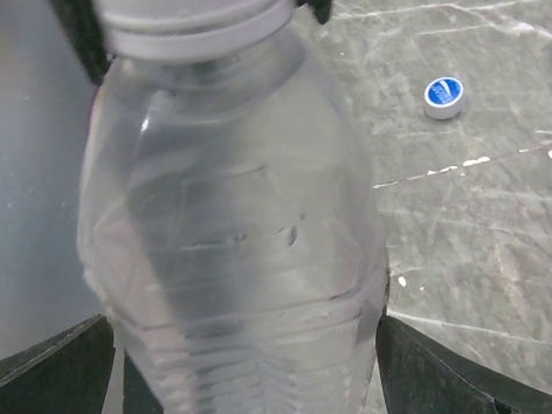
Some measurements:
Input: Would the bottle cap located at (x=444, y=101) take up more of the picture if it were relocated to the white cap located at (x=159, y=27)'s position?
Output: Yes
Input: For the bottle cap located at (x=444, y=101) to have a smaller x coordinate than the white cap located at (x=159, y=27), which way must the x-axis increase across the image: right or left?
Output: Left
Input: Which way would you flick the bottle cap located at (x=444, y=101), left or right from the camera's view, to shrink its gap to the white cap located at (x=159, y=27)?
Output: Left
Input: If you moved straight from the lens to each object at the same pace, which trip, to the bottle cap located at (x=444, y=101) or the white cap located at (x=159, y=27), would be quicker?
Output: The white cap
